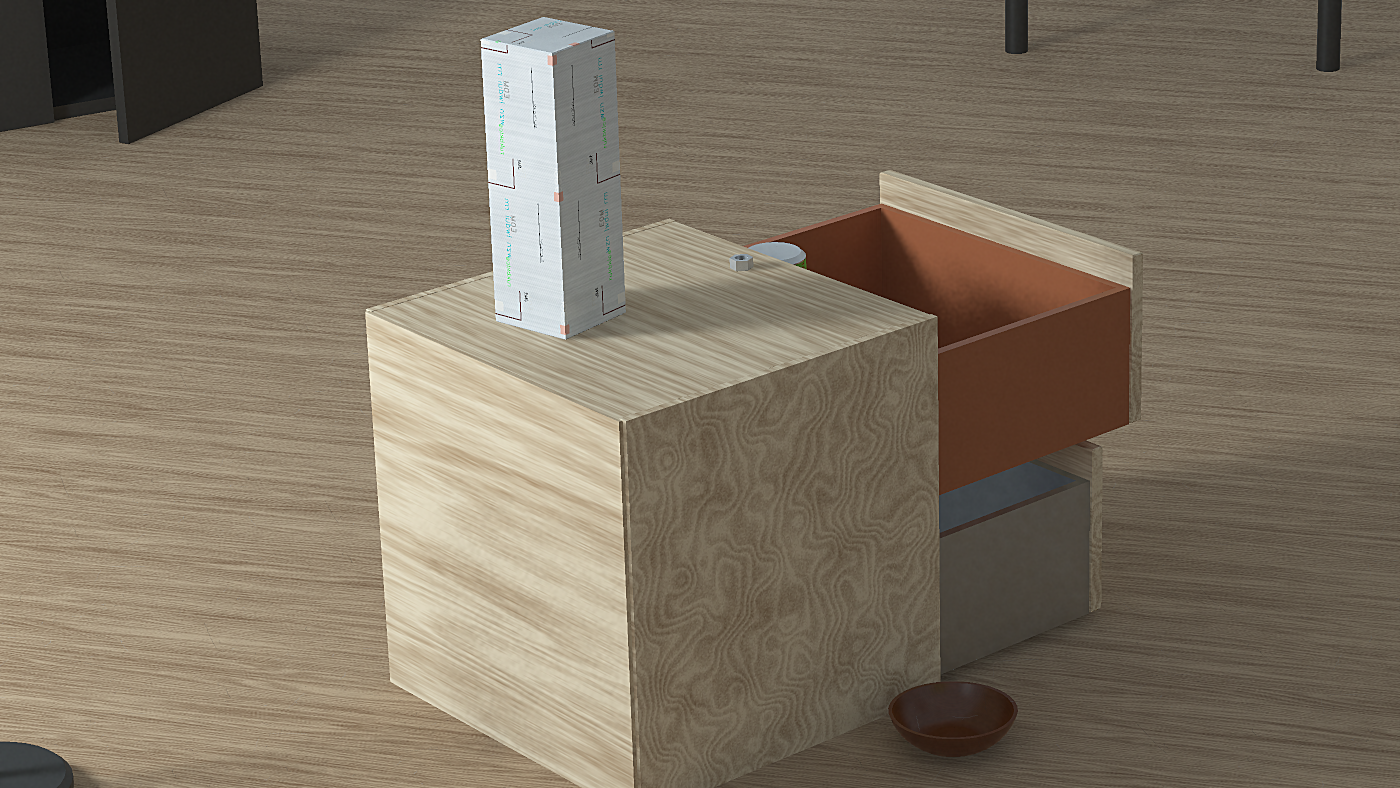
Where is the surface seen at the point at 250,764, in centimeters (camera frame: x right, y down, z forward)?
(-34.4, 28.4, 286.9)

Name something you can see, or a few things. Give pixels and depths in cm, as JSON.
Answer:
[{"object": "bowl", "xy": [953, 717], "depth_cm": 289.2}]

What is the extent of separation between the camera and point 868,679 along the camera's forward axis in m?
2.889

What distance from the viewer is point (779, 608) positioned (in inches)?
110.43

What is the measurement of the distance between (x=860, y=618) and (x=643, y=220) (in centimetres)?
123.5

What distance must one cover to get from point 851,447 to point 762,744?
236mm

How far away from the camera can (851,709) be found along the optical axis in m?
2.886

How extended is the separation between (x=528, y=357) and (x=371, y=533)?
0.541 metres

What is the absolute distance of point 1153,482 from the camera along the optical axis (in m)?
3.325

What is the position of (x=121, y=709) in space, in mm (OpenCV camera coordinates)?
(-458, 250, 2965)

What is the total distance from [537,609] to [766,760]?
0.212 m

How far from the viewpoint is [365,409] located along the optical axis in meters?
3.546

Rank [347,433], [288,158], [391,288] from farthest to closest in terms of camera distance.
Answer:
[288,158] → [391,288] → [347,433]

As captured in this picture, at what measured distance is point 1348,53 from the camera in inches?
178.35

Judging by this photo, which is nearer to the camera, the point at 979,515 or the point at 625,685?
the point at 625,685

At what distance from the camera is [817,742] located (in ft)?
9.419

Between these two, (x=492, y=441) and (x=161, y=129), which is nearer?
(x=492, y=441)

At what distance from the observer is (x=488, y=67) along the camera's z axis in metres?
2.772
